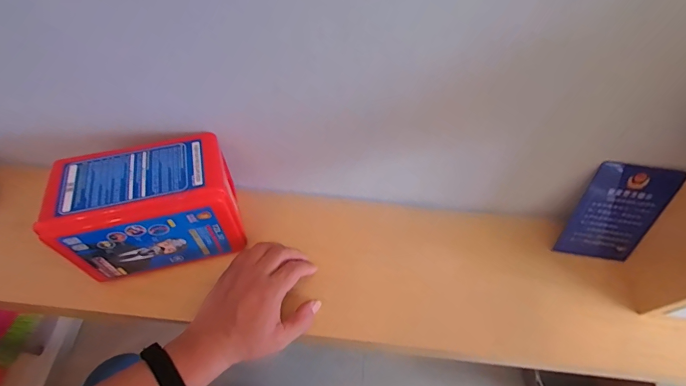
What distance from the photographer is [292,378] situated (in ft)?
3.616

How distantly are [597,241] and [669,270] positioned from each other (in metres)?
0.089

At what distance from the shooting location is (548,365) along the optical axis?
514mm

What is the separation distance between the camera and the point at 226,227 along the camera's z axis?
0.465 metres

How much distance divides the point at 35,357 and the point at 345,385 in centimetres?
84.6

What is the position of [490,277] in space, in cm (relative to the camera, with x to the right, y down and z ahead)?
(20.8, 11.9, 53.6)

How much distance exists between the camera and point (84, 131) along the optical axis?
559 mm

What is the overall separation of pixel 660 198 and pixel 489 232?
0.203 metres

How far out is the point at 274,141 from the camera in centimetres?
61.8

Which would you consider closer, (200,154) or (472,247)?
(200,154)

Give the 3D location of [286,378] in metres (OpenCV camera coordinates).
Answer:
(-0.162, 0.536, 1.101)

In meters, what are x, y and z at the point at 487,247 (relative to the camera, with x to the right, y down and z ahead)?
(0.207, 0.078, 0.545)

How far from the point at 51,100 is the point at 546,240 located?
69.2 centimetres

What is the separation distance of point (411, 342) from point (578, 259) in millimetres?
270

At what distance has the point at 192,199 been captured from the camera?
416 millimetres

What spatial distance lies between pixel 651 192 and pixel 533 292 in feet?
0.621

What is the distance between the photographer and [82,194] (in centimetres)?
41.9

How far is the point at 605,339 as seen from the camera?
508 mm

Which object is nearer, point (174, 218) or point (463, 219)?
point (174, 218)

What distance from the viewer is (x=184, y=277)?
51.3 centimetres

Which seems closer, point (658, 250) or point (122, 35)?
point (122, 35)
